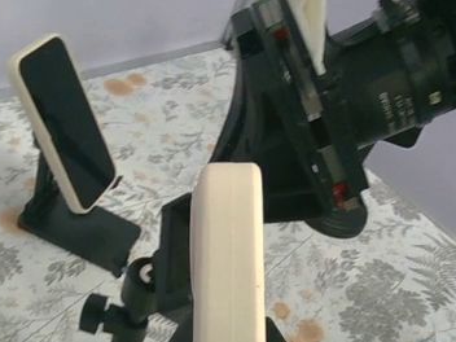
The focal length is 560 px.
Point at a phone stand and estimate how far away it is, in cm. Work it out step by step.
Location: (95, 235)
Opposite edges: (34, 192), (133, 242)
Size in pixels = √((133 - 34)² + (242 - 192)²) = 111 px
Real size ≈ 11.2 cm
Depth = focal length × real size / size in pixels = 560 × 11.2 / 111 = 56.5 cm
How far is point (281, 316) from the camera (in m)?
0.61
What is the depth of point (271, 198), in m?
0.30
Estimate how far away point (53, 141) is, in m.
0.48
